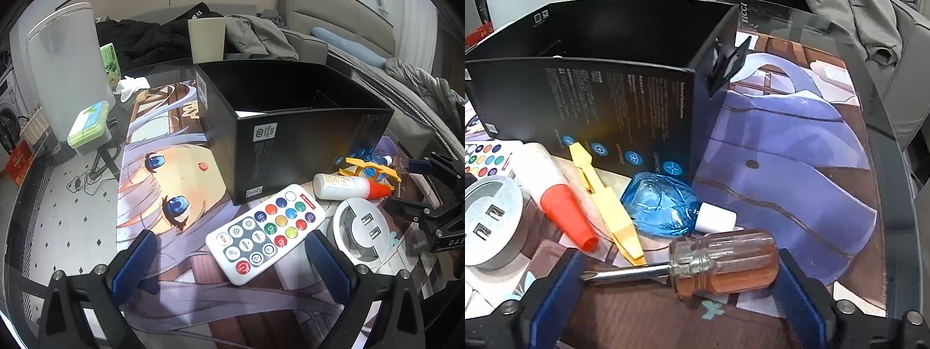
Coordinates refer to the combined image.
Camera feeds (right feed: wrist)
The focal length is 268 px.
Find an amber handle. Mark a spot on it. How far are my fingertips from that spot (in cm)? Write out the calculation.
Where the fingertips would meet: pixel (679, 257), depth: about 12.9 cm
Amber handle: pixel (708, 266), depth: about 9.8 cm
Ahead = object depth - fingertip depth = 9.8 - 12.9 = -3.1 cm
Right of the fingertips: about 1.1 cm
Down from the fingertips: about -0.5 cm
Straight-line distance = sqrt(ahead^2 + right^2 + down^2) = sqrt((-3.1)^2 + 1.1^2 + (-0.5)^2) = 3.3 cm
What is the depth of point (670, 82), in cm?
9.6
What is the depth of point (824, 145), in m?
0.173
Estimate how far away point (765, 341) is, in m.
0.098
